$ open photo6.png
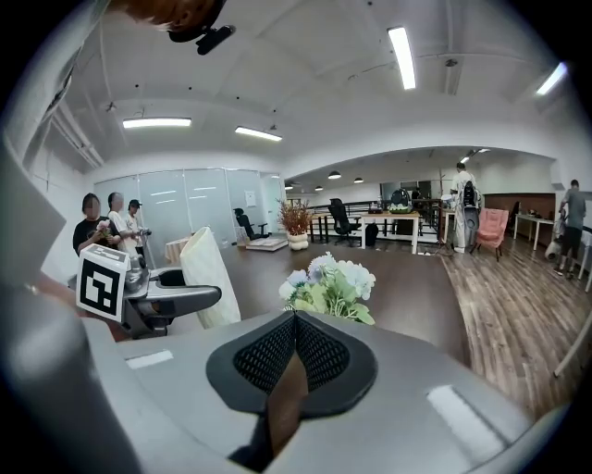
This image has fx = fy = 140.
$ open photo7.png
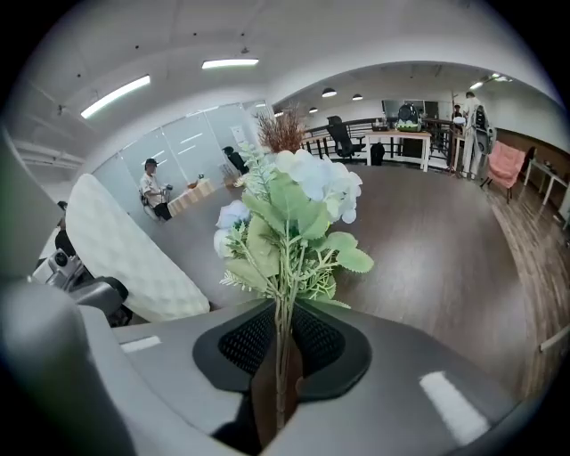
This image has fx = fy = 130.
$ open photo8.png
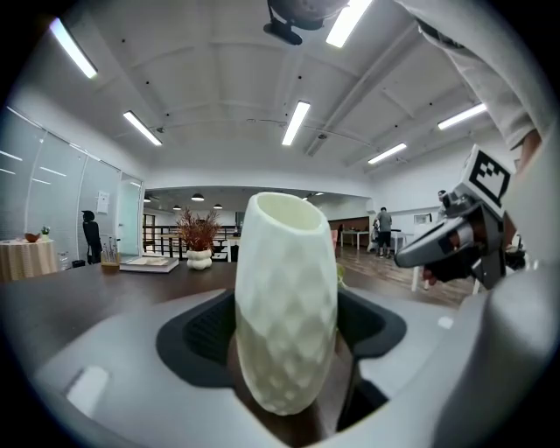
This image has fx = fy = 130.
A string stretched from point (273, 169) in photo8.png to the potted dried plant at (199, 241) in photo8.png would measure 3.60 m.
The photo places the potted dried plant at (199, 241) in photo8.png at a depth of 0.49 m.
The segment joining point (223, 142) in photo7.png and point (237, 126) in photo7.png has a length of 0.60 m.
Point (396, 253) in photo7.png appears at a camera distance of 0.14 m.
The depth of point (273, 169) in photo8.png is 3.67 m.
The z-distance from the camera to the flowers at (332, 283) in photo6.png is 0.22 m.
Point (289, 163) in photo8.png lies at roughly 3.79 m from the camera.
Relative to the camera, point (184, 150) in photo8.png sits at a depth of 3.10 m.
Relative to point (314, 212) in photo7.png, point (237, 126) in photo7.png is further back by 2.77 m.
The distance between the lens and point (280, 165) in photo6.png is 4.58 m.
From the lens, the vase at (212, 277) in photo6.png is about 0.18 m away.
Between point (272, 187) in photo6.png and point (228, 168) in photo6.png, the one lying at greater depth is point (272, 187) in photo6.png.
